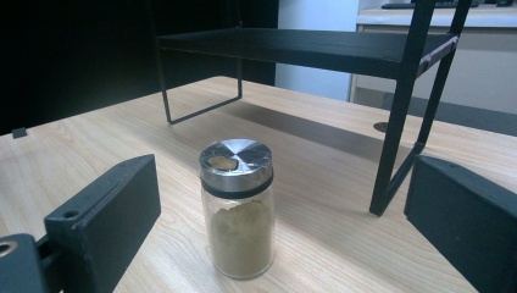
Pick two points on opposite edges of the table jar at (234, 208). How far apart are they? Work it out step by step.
Physical span ≈ 7.0 cm
Opposite edges: (203, 211), (273, 206)
Apparent span = √((273 - 203)² + (211 - 206)²) = 70 px
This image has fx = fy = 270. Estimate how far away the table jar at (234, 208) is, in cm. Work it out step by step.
Distance from the camera = focal length × physical span / apparent span = 270 × 7.0 / 70 = 27.0 cm
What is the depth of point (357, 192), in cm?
41.8
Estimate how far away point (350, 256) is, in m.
0.312
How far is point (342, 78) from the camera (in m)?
1.752
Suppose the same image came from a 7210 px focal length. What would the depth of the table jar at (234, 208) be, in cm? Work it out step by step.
Distance from the camera = focal length × physical span / apparent span = 7210 × 7.0 / 70 = 721.0 cm
